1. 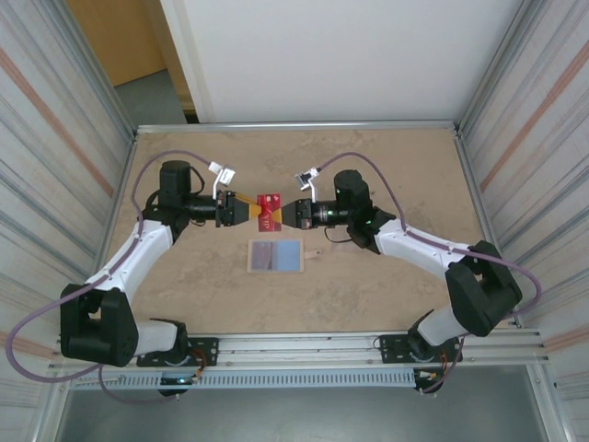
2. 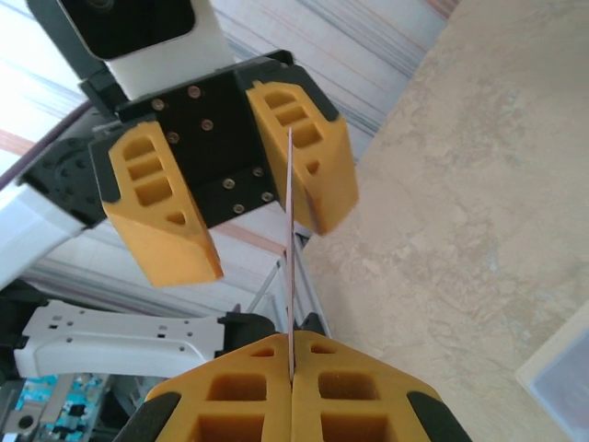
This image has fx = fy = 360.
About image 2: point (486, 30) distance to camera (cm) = 44.6
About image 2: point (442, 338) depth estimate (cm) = 33.7
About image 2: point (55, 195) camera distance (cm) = 24.7
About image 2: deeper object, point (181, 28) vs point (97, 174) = point (181, 28)
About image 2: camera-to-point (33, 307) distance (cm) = 37.2
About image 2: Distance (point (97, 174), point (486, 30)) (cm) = 49.8
